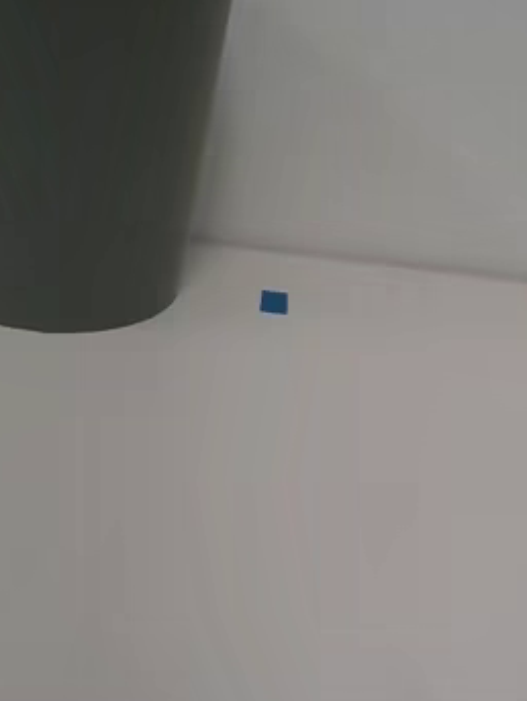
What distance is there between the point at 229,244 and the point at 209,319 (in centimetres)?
15.6

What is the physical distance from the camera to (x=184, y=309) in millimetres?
543

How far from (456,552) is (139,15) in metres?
0.301

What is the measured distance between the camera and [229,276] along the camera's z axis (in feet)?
1.980

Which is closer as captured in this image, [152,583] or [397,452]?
[152,583]

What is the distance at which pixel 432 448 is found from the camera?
1.391 ft

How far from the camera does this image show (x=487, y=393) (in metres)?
0.490

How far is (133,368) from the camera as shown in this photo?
0.460m

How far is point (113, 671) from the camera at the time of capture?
0.885ft

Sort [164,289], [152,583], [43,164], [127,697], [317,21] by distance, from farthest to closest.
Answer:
[317,21] > [164,289] > [43,164] > [152,583] > [127,697]

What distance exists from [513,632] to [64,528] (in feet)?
0.604

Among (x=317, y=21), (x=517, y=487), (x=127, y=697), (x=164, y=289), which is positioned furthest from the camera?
(x=317, y=21)

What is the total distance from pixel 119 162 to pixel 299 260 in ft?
0.782

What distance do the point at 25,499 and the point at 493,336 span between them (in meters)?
0.358

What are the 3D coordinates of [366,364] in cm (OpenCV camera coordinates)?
(6.5, 0.9, 50.4)

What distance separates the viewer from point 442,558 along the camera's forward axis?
1.125ft

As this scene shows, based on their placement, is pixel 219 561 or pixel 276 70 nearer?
pixel 219 561

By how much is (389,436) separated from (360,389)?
0.049m

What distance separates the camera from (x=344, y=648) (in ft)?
0.952

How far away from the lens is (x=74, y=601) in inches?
11.62

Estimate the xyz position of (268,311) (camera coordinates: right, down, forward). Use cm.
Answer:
(0.4, -2.7, 55.7)

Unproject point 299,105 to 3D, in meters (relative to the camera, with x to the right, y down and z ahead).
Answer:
(0.028, -0.188, 0.618)

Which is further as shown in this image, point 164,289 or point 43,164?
point 164,289
